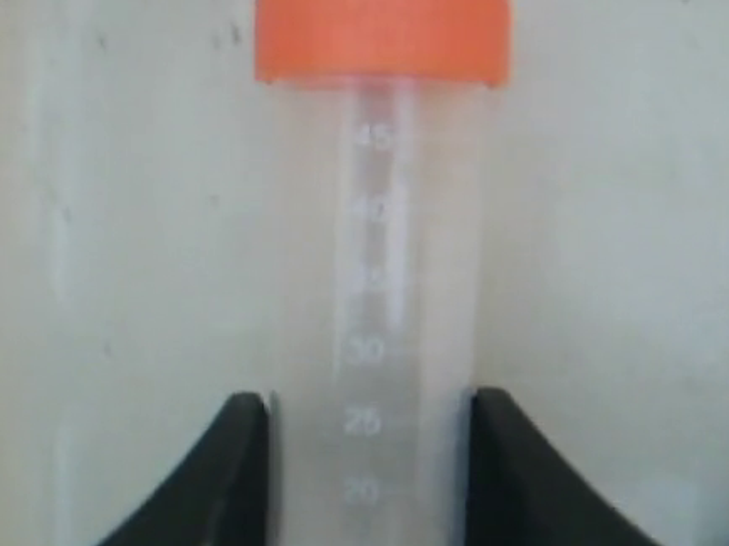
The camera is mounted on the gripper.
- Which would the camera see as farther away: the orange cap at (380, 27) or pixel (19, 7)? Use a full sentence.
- Comparing how far the orange cap at (380, 27) and pixel (19, 7) are from the camera, the farther is pixel (19, 7).
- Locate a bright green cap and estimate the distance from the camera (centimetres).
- I don't see any bright green cap in this image.
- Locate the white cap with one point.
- This image doesn't seem to have a white cap in it.
